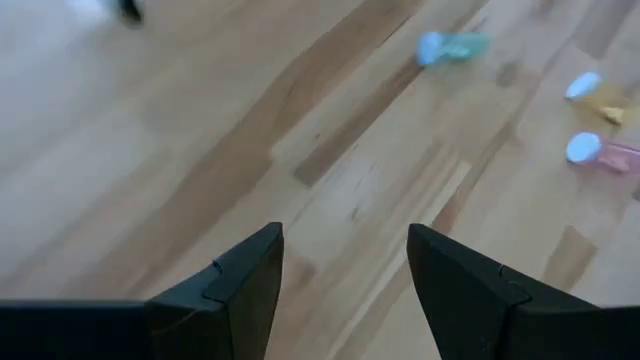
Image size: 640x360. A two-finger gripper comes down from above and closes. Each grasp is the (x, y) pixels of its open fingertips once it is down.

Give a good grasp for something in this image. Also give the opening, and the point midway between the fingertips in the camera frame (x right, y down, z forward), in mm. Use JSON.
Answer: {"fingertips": [[443, 32], [461, 69]], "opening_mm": 42, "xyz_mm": [122, -124, 303]}

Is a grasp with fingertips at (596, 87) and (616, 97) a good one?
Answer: No

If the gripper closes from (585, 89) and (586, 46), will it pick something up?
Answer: No

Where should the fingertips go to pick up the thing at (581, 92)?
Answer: [[572, 70], [575, 113]]

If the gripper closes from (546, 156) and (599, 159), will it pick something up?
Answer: Yes

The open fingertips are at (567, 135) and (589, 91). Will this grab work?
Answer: No

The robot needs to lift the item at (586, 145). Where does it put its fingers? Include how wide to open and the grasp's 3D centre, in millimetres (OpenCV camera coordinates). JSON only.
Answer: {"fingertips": [[554, 119], [592, 187]], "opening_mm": 69, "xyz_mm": [230, -28, 294]}

